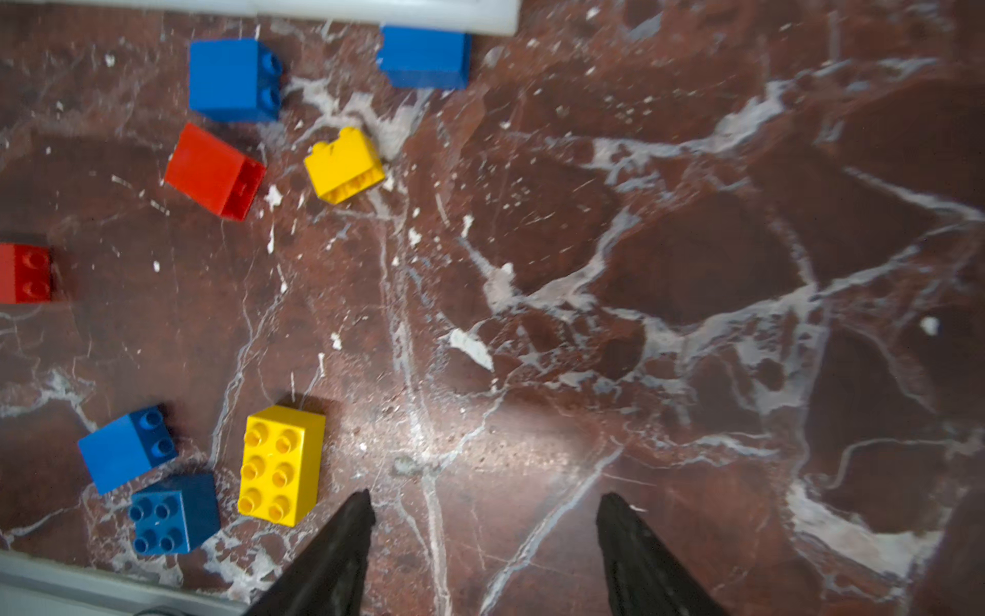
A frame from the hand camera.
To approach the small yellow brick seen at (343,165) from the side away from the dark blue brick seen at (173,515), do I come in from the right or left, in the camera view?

right

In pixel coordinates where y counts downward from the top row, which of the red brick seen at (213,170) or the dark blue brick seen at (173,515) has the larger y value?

the dark blue brick

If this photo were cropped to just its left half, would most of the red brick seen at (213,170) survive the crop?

yes

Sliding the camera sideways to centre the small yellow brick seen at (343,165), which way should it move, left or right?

left

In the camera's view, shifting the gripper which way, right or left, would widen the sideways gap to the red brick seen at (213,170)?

right

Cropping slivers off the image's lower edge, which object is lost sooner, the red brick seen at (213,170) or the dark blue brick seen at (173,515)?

the dark blue brick

